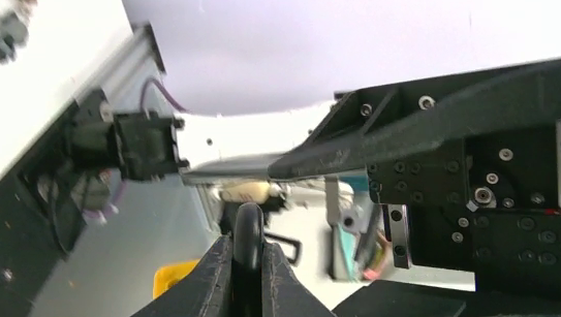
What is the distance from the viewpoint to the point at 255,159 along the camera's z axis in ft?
1.718

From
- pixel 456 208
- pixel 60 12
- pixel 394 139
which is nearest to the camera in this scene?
pixel 394 139

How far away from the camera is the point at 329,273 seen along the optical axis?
110.41 inches

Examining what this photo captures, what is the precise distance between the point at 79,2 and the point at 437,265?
569 mm

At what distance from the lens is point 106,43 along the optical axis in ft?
2.157

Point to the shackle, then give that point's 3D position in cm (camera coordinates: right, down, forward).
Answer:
(248,255), at (-0.9, 2.7, 12.1)

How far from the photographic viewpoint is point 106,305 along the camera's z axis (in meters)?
0.613

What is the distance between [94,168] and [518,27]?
69.0 cm

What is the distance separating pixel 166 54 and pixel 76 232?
39.0 centimetres

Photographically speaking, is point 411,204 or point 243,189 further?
point 243,189

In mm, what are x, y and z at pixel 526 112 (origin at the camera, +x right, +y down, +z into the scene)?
(91, -17, 170)

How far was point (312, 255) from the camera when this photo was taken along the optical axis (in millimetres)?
2895

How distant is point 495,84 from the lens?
17.0cm

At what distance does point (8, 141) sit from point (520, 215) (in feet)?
1.540

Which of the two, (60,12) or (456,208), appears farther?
(60,12)

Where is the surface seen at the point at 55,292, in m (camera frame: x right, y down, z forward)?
(-0.267, 0.159, 0.506)

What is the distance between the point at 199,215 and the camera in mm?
996

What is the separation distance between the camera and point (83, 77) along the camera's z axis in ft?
1.952
